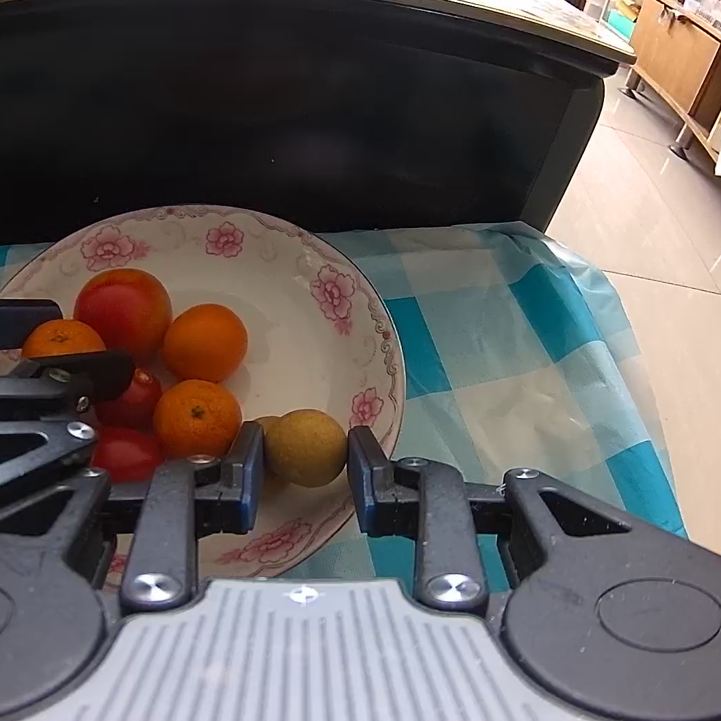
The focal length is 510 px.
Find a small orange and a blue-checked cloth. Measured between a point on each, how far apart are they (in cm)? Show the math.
Small orange: at (196, 415), depth ≈ 17.6 cm
Blue-checked cloth: at (524, 369), depth ≈ 23.0 cm
Difference across the image ≈ 14.5 cm
Depth difference = 23.0 - 17.6 = 5.4 cm
Total distance = √(difference across the image² + depth difference²) = √(14.5² + 5.4²) = 15.5 cm
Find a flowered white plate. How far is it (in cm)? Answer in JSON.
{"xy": [322, 335], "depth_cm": 22.4}
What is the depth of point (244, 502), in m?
0.096
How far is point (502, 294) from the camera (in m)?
0.260
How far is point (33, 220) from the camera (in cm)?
26.6
